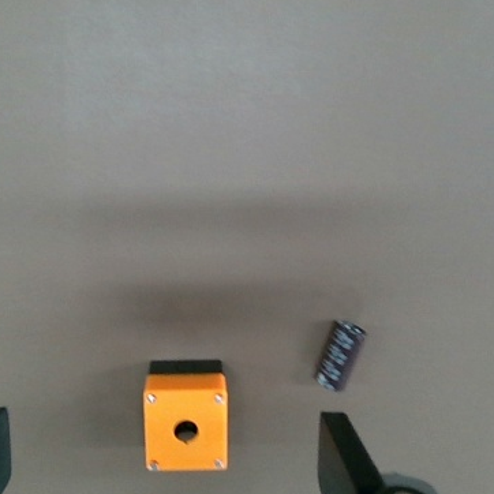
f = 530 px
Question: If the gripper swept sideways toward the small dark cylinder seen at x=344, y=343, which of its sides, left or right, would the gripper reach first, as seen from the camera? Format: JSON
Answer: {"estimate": "left"}

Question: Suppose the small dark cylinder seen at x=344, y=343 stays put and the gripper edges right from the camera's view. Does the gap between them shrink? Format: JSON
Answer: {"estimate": "yes"}

